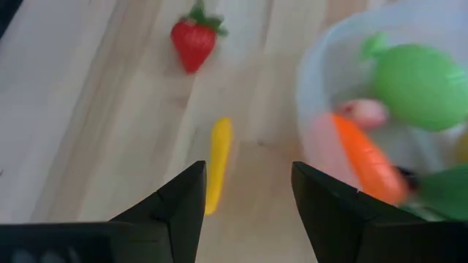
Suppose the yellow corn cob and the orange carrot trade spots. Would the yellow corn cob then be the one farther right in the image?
yes
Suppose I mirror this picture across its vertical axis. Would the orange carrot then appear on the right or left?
left
